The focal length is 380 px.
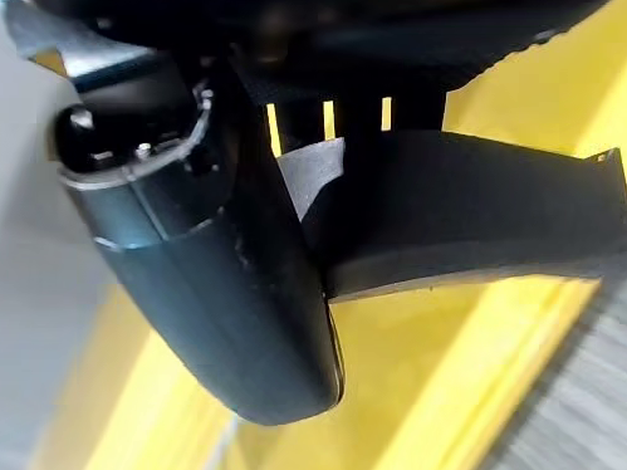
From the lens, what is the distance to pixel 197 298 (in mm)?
64

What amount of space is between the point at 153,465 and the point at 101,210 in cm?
26.2

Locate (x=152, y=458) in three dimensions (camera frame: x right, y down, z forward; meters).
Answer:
(-0.106, 0.146, 0.250)

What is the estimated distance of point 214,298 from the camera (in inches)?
2.54

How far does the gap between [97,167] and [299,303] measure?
1.62 inches

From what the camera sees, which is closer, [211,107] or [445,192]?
[211,107]

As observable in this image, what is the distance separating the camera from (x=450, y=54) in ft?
0.218

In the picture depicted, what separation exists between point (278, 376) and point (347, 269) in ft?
0.093

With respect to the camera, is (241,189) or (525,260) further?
(525,260)

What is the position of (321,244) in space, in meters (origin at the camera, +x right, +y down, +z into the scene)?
(0.002, 0.002, 0.090)

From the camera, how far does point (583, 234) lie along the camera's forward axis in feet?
0.421

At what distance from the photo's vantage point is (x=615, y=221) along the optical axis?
143 millimetres

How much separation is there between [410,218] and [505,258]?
33 millimetres

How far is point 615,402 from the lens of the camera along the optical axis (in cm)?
52.7

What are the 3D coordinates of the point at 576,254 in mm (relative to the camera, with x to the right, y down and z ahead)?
(86, 6, 124)

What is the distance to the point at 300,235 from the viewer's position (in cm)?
7.6

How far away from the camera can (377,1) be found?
54 millimetres

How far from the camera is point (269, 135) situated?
0.229 feet

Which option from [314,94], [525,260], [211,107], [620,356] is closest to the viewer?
[211,107]

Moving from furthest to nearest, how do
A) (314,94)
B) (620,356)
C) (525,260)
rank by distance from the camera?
(620,356) → (525,260) → (314,94)

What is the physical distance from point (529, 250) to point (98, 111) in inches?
4.43

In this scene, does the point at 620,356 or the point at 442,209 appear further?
the point at 620,356

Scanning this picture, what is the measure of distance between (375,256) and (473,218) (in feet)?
0.109
